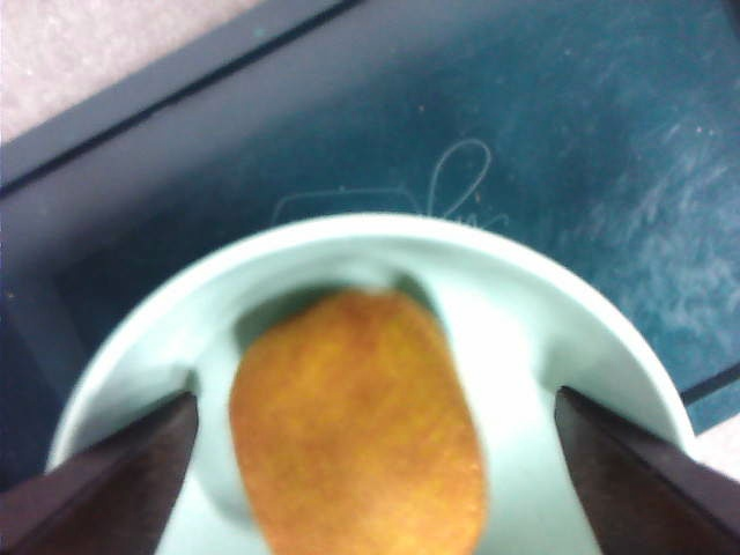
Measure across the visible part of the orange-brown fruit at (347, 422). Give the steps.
Physical span ≈ 5.1 cm
Edge pixels: (230, 422), (472, 422)
Span in pixels = 472 - 230 = 242 px
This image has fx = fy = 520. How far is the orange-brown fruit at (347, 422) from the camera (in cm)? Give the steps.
Distance from the camera = focal length · physical span / span in pixels = 520 · 5.1 / 242 = 11.0 cm
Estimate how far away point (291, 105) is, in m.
0.15
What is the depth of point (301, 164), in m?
0.15
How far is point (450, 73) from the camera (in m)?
0.15
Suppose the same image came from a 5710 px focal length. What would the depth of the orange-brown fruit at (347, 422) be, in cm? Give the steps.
Distance from the camera = focal length · physical span / span in pixels = 5710 · 5.1 / 242 = 120.3 cm
